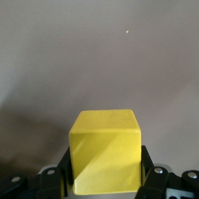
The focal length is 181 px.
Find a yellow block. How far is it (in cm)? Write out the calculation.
Pixel: (105, 151)
Opposite edges: (70, 153), (141, 149)
Apparent span = √((141 - 70)² + (153 - 149)²) = 71 px
True span ≈ 5.1 cm
Depth = focal length · true span / apparent span = 181 · 5.1 / 71 = 13.0 cm
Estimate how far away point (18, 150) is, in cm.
42.6
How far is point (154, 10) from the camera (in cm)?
37.9
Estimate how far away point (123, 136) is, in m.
0.13
